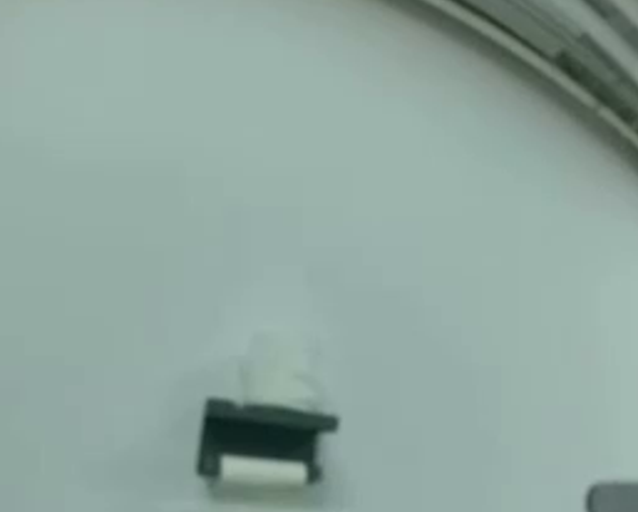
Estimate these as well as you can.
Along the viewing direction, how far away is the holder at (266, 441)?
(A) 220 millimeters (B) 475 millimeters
(B) 475 millimeters
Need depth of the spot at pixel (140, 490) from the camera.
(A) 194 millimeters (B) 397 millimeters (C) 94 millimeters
(B) 397 millimeters
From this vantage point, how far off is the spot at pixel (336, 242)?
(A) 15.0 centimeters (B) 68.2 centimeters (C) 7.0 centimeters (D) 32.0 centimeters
(B) 68.2 centimeters
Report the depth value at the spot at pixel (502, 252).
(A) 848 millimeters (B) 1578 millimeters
(A) 848 millimeters
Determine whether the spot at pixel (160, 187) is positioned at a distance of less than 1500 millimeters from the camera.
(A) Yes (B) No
(A) Yes
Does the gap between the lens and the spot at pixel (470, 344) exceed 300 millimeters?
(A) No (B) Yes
(B) Yes
